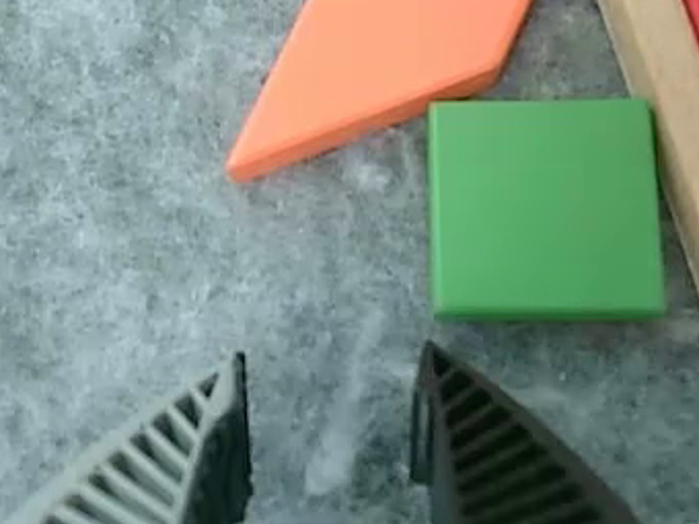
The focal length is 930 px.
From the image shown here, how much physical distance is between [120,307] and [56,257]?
0.01 m

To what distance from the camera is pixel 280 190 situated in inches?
6.17

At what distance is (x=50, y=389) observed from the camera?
0.15 meters

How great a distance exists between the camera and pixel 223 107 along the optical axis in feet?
0.52

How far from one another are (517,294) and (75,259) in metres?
0.07

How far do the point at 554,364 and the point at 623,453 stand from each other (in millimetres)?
17

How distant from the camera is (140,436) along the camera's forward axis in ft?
0.37

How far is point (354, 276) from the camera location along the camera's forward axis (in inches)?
6.05

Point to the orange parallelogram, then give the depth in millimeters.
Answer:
(403, 38), 156 millimeters

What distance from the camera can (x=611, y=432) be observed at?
0.486 feet

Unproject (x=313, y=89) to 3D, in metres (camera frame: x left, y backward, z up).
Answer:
(0.006, -0.154, 0.029)

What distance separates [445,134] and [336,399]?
0.151ft

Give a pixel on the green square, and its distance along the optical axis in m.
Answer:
(547, 208), 0.145 m

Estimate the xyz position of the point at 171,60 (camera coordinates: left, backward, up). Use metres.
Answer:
(0.031, -0.161, 0.035)

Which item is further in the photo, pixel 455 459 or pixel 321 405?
pixel 321 405

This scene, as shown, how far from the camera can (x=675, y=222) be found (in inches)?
6.08

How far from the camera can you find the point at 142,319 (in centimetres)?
15.2

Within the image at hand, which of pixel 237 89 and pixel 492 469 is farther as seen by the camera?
pixel 237 89
